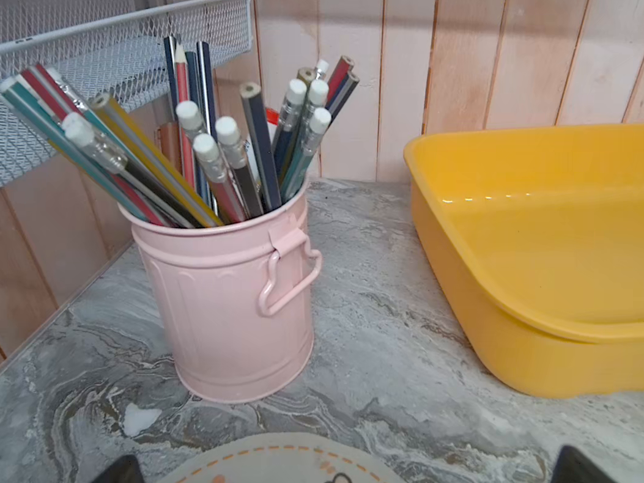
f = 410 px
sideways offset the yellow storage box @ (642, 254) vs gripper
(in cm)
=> Right by 23.7 cm
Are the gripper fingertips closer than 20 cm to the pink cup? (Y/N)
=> Y
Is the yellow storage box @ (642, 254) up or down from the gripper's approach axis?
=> Down
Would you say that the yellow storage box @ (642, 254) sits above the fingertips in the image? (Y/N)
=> Y
